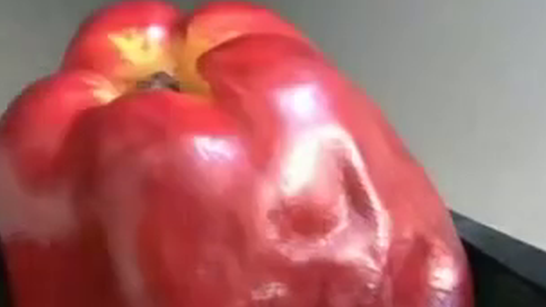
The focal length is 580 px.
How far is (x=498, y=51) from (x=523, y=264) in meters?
0.109

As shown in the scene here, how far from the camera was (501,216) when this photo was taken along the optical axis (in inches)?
8.82

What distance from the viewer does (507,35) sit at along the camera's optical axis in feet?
0.586

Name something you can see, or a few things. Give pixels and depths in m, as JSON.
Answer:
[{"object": "red bell pepper", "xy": [230, 245], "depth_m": 0.067}]

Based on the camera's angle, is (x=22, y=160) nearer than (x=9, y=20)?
Yes

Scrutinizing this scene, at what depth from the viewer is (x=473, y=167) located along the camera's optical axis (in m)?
0.207

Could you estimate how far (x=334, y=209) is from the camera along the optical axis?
73mm

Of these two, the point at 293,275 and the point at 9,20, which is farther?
the point at 9,20

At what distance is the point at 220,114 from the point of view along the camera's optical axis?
7.0cm

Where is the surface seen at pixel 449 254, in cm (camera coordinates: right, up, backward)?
(2.3, -1.3, -8.1)

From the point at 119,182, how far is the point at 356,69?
0.119 meters

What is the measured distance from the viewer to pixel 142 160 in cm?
6.5

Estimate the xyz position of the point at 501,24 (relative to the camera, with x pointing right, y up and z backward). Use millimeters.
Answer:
(64, 37, -176)

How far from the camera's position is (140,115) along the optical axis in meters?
0.067

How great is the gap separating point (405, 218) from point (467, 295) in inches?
0.67

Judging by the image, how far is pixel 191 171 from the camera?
65 millimetres

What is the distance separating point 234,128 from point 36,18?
0.097 meters

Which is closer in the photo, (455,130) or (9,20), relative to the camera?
(9,20)
